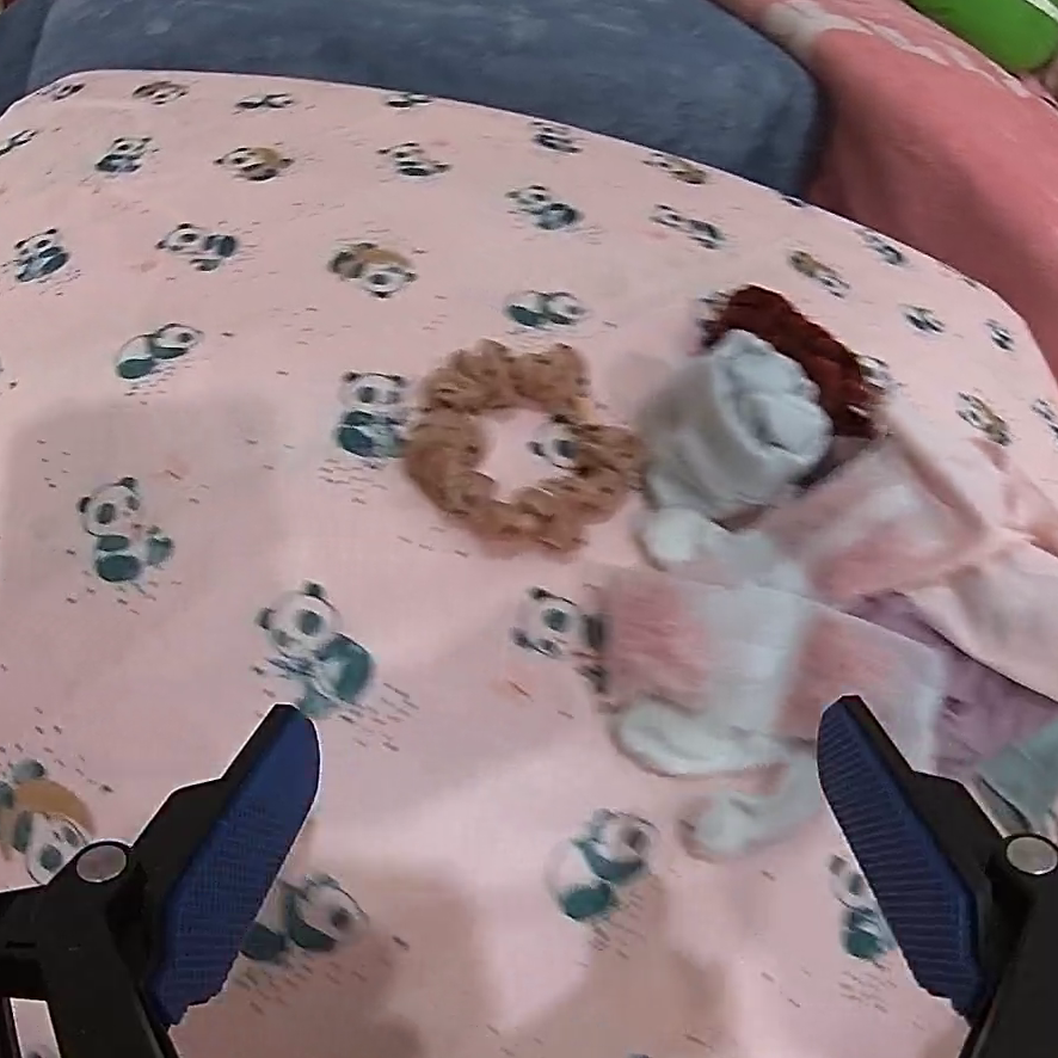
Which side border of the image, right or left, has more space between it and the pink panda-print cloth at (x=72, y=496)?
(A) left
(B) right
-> (B) right
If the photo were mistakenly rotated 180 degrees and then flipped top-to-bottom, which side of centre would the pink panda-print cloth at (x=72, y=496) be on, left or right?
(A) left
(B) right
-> (B) right
